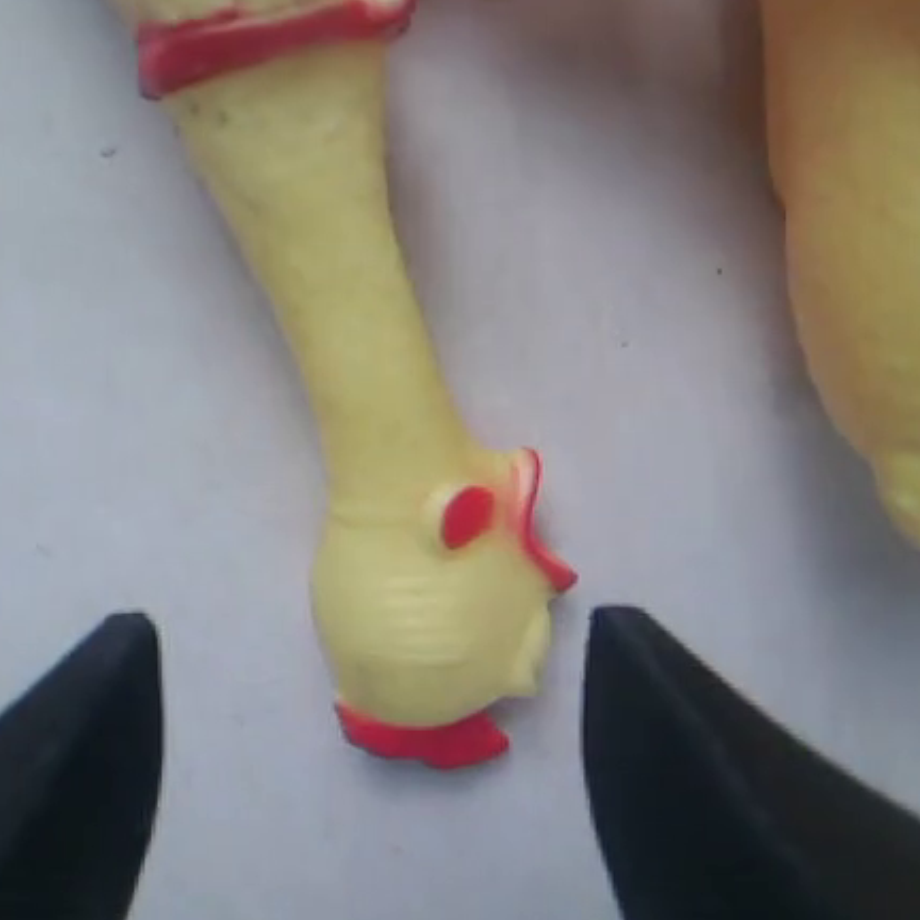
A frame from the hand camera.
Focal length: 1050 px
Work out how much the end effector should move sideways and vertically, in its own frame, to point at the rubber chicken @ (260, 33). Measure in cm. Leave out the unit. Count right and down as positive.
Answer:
(-1.6, -6.9)
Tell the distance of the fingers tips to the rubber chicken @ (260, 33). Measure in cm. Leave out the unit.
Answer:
10.3
